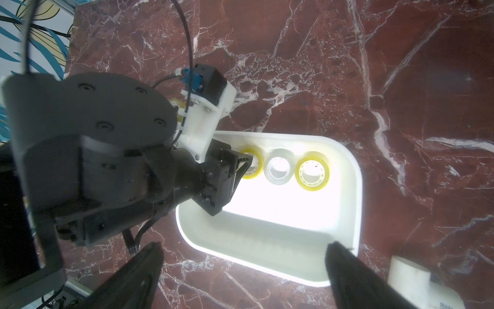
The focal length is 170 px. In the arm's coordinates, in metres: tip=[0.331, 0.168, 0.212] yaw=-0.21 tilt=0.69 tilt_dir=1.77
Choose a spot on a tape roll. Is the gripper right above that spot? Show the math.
Tape roll: at (311, 169)
Going straight down, the gripper lands at: (281, 205)
Gap right in the image ≈ 0.047 m
Gap up in the image ≈ 0.053 m
Image right, in the arm's axes = (cos(yaw), sin(yaw)) = (cos(-0.21), sin(-0.21)) = (0.978, -0.208)
Image up, in the arm's axes = (-sin(yaw), cos(yaw)) = (0.208, 0.978)
Move = gap right · image right + gap up · image up = 0.047 · (0.978, -0.208) + 0.053 · (0.208, 0.978) = (0.057, 0.042) m
Target = tip + move = (0.331, 0.168) + (0.057, 0.042) = (0.388, 0.210) m
Length of the move = √(0.057² + 0.042²) = 0.071 m
Lined up (within 0.02 m)? 0.071 ≥ 0.02, so no
